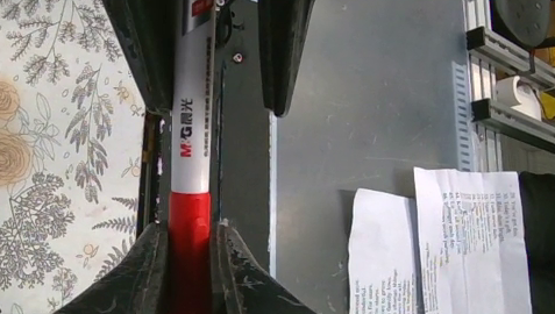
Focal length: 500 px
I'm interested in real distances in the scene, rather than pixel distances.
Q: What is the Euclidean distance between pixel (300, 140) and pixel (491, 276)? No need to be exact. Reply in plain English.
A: It comes to 374 millimetres.
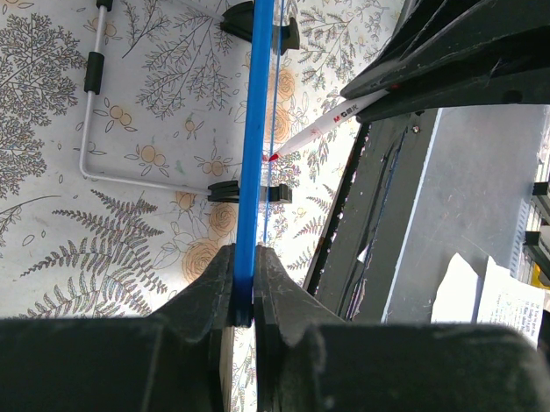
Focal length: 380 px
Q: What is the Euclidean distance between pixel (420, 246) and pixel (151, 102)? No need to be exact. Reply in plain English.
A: It comes to 396 millimetres.
